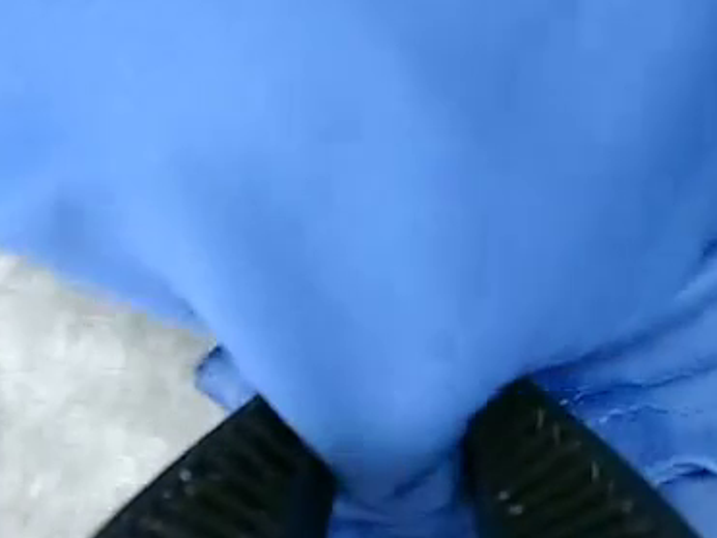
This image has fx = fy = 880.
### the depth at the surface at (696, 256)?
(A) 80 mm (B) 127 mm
(B) 127 mm

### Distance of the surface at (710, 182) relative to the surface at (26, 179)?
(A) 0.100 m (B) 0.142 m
(A) 0.100 m

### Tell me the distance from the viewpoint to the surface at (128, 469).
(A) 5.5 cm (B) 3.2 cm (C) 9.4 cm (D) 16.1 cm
(D) 16.1 cm

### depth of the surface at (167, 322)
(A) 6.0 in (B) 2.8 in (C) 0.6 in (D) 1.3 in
(A) 6.0 in

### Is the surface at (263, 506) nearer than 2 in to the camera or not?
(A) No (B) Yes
(A) No

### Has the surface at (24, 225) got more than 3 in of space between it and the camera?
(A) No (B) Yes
(B) Yes

